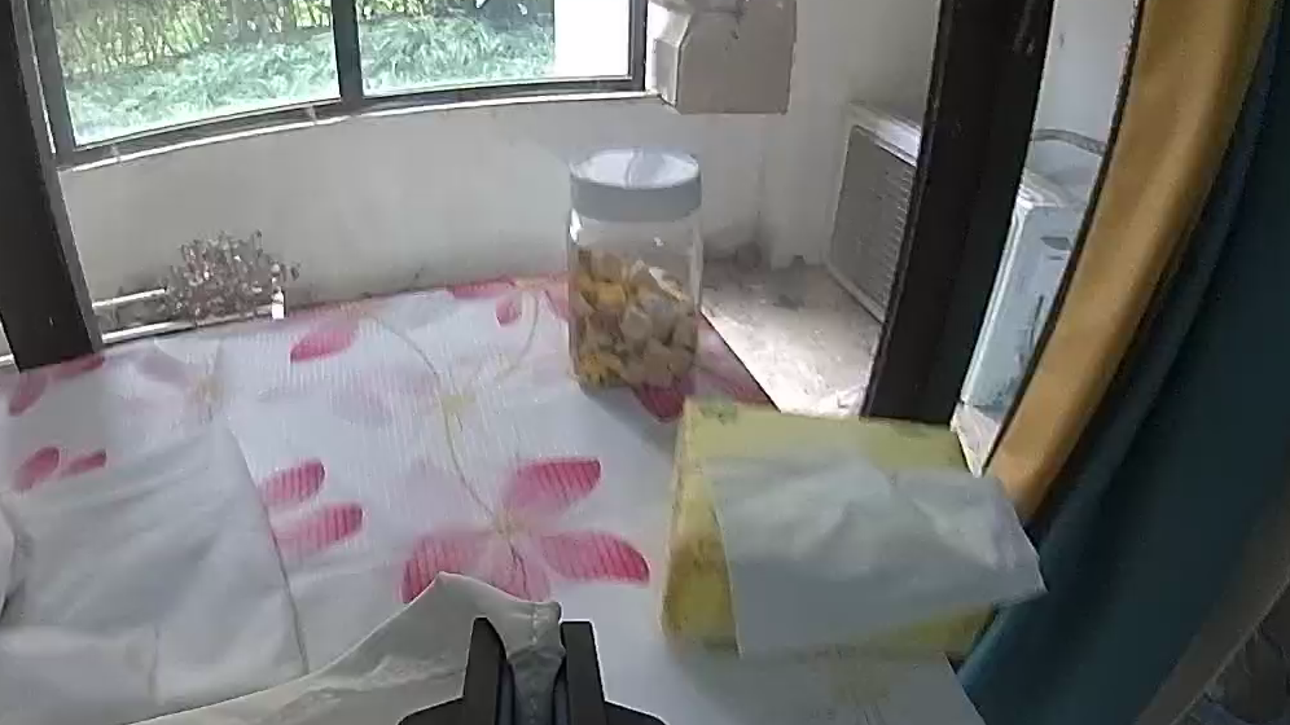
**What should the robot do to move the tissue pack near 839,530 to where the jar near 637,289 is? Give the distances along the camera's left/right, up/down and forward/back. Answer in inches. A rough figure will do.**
left: 2, up: 4, forward: 5

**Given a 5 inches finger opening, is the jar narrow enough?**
Yes.

